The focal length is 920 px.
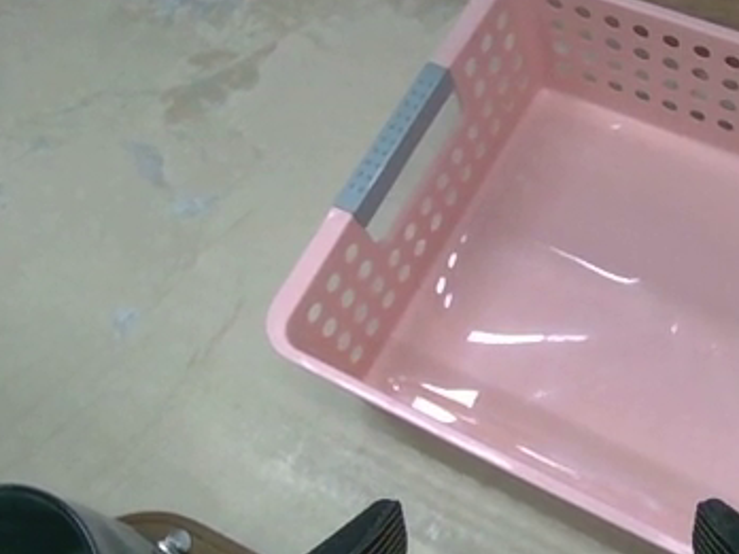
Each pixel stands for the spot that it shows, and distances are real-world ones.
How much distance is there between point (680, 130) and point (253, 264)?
22.9 cm

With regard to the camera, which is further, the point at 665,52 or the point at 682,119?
the point at 682,119

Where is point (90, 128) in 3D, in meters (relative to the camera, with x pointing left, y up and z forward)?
(0.154, 0.084, 0.567)

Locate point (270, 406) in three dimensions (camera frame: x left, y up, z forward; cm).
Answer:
(4.5, -6.2, 45.9)

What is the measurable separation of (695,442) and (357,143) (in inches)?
9.45

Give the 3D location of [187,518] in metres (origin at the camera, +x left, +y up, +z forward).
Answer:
(0.076, -0.104, 0.420)

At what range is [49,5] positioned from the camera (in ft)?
2.033

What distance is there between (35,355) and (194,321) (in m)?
0.085

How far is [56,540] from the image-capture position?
0.392 m

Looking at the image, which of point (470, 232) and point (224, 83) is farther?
point (224, 83)

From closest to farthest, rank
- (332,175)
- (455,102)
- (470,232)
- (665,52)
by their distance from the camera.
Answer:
(665,52) → (455,102) → (470,232) → (332,175)

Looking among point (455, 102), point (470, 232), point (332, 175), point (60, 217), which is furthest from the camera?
point (60, 217)

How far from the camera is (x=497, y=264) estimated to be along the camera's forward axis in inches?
17.80

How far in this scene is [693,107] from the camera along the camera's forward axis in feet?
1.399

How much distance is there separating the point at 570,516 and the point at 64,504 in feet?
0.648

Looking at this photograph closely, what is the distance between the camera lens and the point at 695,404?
15.50 inches

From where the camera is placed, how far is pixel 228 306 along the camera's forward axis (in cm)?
49.0

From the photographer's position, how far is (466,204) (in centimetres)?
46.5

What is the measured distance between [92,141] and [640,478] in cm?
36.0

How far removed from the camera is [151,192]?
53.5cm

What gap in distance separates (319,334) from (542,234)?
12.5cm

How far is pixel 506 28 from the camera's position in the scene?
43.3 centimetres
